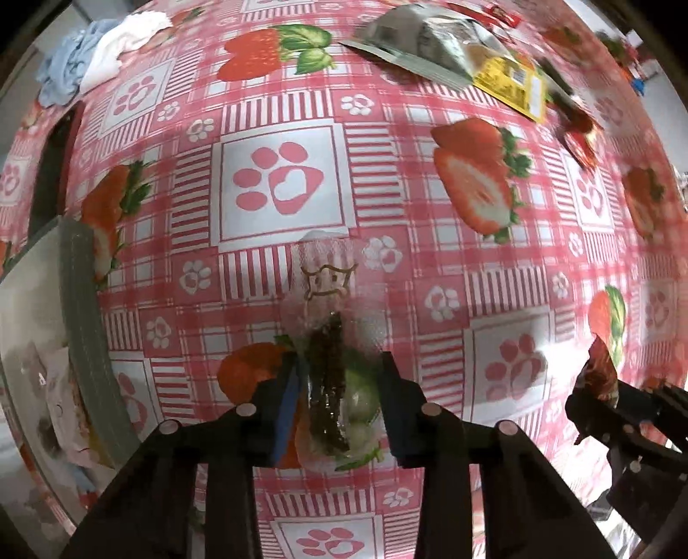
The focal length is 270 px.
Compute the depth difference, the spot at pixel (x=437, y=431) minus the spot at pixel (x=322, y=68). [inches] -2.6
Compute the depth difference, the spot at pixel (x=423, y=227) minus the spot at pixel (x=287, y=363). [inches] 1.0
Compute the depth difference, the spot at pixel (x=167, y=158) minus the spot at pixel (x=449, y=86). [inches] 0.8
